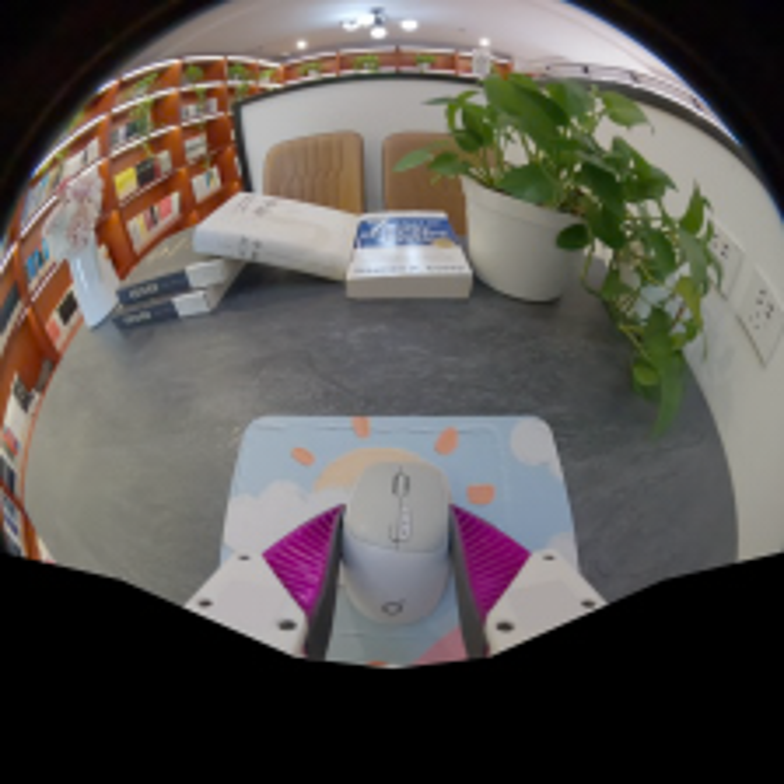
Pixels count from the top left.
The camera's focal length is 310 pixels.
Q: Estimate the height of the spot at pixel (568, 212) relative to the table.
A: 12.8cm
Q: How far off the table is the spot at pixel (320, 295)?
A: 0.0cm
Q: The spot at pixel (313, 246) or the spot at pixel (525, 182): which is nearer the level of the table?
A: The spot at pixel (313, 246)
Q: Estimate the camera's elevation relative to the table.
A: 20.8cm
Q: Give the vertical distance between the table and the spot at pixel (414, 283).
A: 2.0cm
